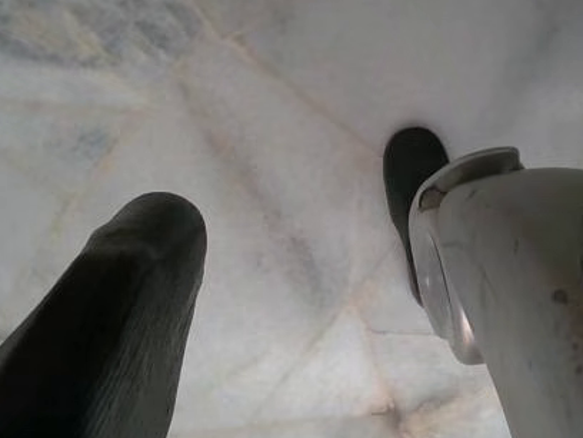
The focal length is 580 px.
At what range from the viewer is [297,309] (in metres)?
0.605

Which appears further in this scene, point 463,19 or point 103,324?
point 463,19

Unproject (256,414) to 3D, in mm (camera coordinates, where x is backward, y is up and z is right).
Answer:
(-631, -205, -35)

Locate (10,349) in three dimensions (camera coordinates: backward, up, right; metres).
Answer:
(-0.065, -0.014, -0.029)

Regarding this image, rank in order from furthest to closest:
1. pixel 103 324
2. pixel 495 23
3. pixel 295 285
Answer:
pixel 295 285, pixel 495 23, pixel 103 324

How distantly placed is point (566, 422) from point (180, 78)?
1.702ft

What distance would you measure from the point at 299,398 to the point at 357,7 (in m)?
0.400

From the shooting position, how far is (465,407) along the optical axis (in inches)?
23.54

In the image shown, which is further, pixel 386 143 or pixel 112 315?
pixel 386 143

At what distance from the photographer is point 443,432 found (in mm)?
606

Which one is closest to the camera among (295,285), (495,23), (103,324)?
(103,324)

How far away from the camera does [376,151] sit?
0.564 meters

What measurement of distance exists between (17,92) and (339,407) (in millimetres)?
453

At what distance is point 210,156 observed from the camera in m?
0.584

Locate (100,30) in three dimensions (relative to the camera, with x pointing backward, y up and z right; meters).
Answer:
(-0.574, 0.182, -0.182)

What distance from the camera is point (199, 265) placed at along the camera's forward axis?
3.99 inches

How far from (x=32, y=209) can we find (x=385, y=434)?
42.9 centimetres

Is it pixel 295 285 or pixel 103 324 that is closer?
pixel 103 324

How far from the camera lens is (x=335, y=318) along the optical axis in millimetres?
602

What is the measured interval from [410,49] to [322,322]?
0.287m

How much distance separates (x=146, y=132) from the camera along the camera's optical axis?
1.925ft

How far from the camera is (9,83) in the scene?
1.956 ft

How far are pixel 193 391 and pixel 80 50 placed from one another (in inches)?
14.27
